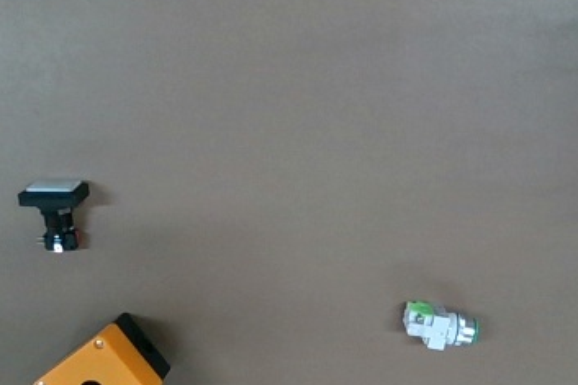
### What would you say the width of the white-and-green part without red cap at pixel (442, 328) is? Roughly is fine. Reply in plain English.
The breadth of the white-and-green part without red cap at pixel (442, 328) is about 4 cm.

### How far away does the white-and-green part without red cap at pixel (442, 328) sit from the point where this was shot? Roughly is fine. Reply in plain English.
The white-and-green part without red cap at pixel (442, 328) is at a depth of 56 cm.

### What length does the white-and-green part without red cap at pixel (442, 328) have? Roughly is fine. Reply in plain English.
At its longest, the white-and-green part without red cap at pixel (442, 328) measures roughly 7 cm.

